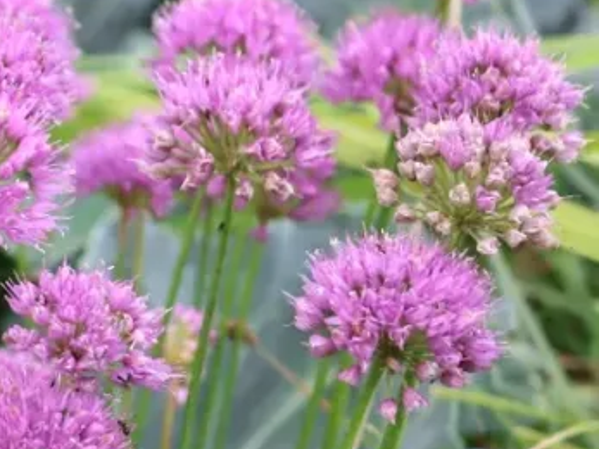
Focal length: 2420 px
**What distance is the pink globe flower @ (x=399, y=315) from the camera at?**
That's 23.3 inches.

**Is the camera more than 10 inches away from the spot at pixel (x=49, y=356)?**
Yes

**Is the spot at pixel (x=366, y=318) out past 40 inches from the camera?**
No

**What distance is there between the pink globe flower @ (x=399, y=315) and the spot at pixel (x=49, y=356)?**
About 3.4 inches, straight-line.

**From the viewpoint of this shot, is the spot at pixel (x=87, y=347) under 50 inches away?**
Yes

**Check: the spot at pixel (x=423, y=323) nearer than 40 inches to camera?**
Yes

